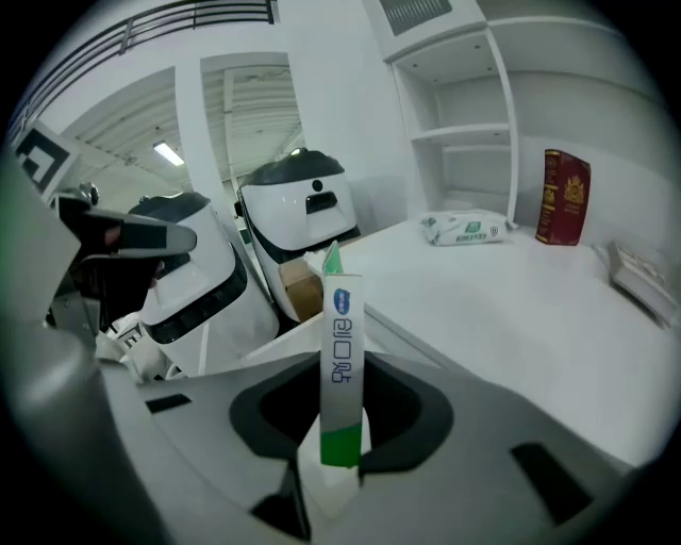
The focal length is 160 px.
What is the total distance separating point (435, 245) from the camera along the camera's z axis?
12.06 inches

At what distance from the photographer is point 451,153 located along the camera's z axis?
0.455m

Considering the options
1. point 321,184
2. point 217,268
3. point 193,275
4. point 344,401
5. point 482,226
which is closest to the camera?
point 344,401

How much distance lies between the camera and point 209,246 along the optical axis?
1.745 feet

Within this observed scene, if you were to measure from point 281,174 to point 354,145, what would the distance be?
1.822 feet

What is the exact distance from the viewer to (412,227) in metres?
0.435

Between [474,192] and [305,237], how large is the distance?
0.714m

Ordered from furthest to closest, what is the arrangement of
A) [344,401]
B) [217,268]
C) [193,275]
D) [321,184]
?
[321,184]
[217,268]
[193,275]
[344,401]

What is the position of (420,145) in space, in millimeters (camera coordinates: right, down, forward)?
(235, -385, 387)

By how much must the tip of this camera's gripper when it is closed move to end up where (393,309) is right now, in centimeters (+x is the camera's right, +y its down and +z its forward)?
(6.8, -0.7, 8.2)

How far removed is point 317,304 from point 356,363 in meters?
0.451

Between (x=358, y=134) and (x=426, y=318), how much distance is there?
3.442 feet

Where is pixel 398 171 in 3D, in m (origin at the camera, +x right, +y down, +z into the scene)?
(0.273, -0.496, 0.701)

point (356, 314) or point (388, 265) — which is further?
point (388, 265)

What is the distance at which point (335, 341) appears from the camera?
8.7 cm

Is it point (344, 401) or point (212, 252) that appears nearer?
point (344, 401)

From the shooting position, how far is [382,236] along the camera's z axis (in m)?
0.409

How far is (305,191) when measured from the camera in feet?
2.134

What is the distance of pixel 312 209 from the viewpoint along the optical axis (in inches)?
27.49

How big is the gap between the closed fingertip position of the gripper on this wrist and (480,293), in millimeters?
201

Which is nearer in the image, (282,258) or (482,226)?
(482,226)

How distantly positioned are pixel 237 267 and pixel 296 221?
35.0 centimetres

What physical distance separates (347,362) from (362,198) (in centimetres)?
107.5

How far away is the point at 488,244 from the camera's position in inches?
10.70

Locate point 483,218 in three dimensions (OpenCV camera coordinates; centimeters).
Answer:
(28.3, -10.7, 25.6)

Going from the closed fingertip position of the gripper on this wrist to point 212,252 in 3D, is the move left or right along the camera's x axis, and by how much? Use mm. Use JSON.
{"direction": "left", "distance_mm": 526}

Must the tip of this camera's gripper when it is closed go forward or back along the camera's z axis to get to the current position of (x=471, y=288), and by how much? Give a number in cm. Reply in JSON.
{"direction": "forward", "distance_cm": 7.9}
